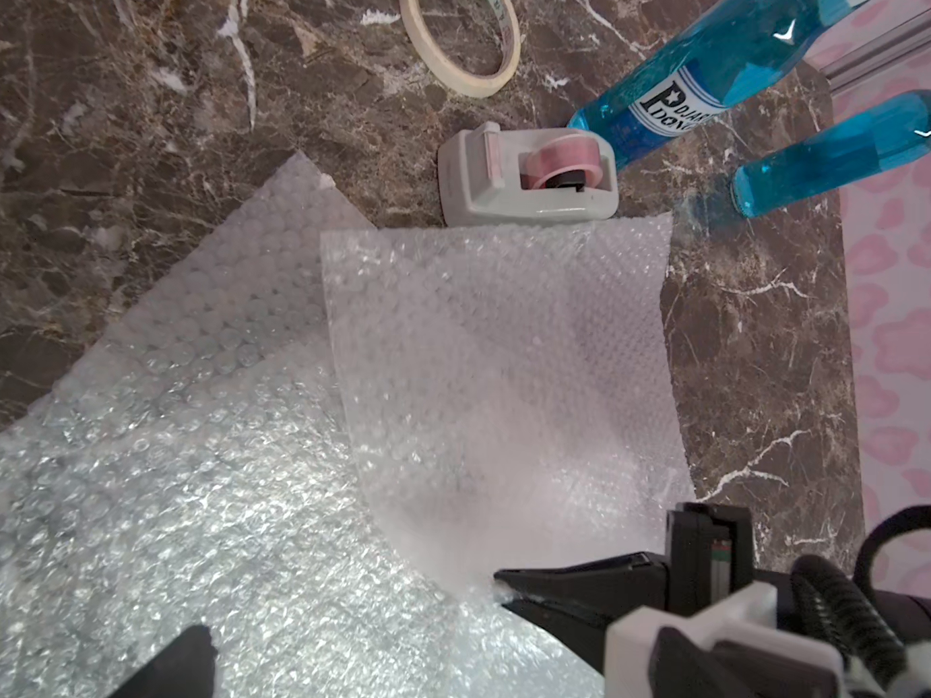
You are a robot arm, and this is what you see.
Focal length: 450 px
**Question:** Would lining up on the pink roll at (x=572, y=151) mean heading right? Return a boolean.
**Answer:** True

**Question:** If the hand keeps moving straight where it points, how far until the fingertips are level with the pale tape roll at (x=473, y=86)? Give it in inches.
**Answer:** 11.5 in

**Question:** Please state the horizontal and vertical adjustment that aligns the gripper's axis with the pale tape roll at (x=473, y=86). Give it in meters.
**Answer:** 0.029 m right, then 0.123 m up

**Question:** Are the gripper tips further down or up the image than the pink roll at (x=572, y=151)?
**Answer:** Down

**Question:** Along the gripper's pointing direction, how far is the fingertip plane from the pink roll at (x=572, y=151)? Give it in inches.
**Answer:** 9.5 in

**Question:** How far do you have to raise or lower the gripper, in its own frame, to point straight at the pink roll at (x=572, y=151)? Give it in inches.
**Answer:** 3.4 in up

